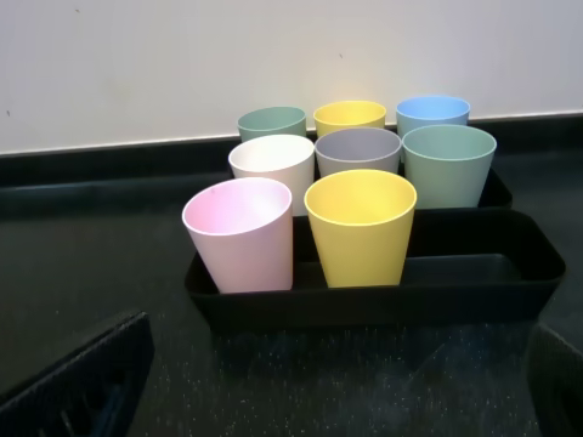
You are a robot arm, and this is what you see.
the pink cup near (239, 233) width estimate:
6.7 centimeters
